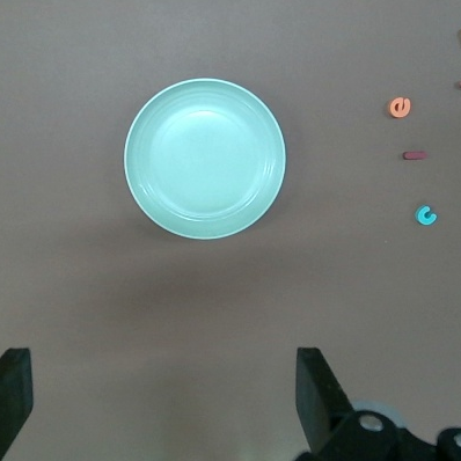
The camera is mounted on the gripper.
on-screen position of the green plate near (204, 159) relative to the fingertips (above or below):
above
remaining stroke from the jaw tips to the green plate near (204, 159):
41.1cm
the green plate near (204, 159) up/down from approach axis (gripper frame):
up by 6.3cm
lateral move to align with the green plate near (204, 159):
right by 2.3cm
